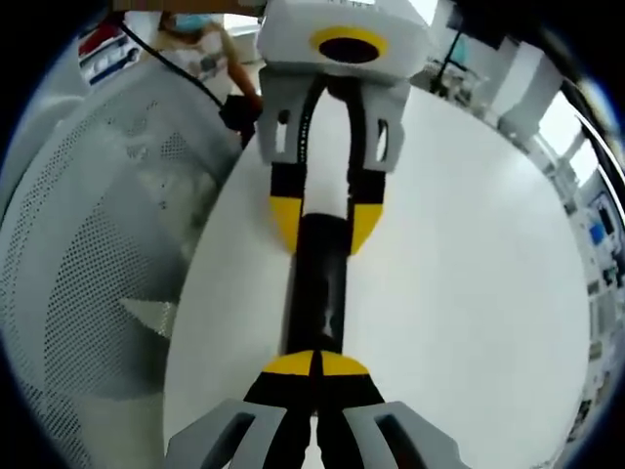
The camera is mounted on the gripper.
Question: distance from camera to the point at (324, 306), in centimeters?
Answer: Approximately 13.3 cm

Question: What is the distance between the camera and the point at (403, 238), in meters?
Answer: Approximately 0.179 m

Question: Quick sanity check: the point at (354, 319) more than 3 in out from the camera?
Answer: Yes

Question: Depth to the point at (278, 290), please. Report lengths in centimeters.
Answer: Approximately 15.1 cm

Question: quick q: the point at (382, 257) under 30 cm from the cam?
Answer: Yes

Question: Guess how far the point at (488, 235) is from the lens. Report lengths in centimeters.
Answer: Approximately 19.6 cm

